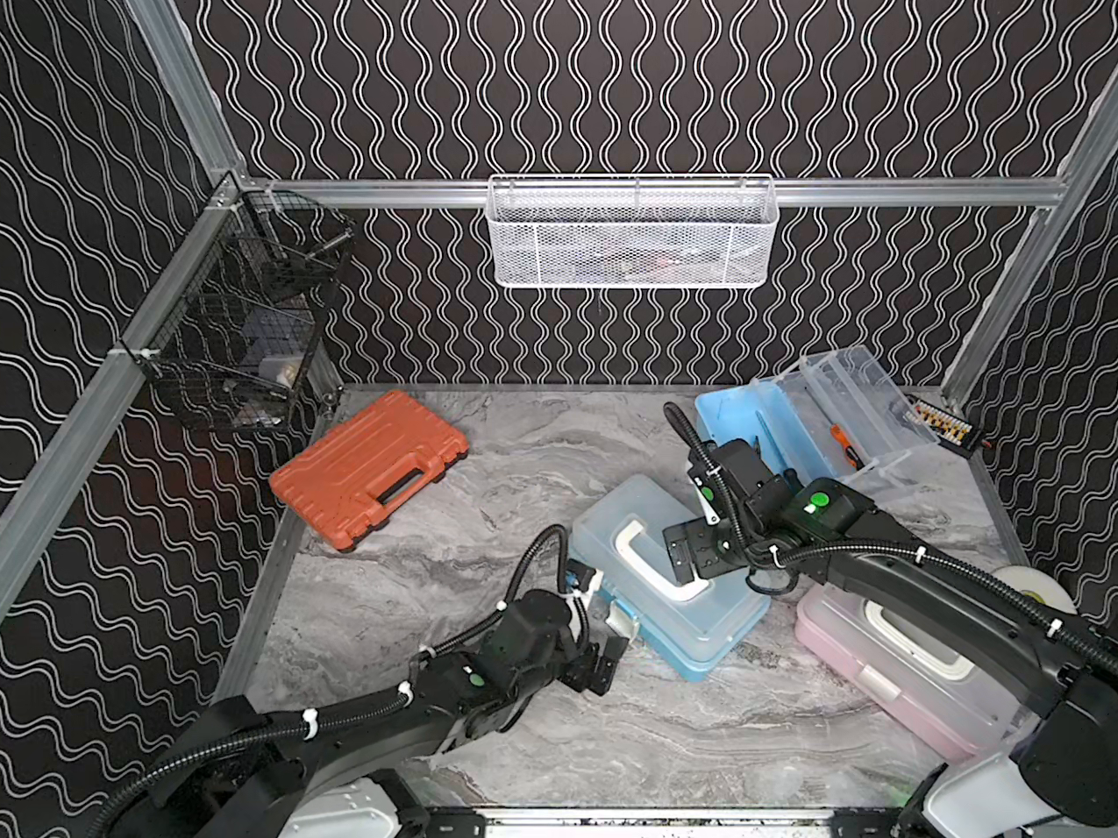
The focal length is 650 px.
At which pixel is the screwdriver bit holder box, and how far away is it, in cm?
(938, 422), 115.1 cm
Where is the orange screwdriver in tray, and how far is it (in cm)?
(840, 435), 102.8 cm
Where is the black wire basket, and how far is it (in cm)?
(248, 361), 86.1 cm
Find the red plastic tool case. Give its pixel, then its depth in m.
(365, 472), 1.040 m
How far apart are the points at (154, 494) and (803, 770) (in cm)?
86.8
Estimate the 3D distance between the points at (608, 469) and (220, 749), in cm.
74.9
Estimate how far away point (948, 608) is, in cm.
48.3
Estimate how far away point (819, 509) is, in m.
0.559
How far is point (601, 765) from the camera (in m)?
0.820
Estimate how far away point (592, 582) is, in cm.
76.7
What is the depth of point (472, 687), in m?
0.633
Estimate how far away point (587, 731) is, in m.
0.848
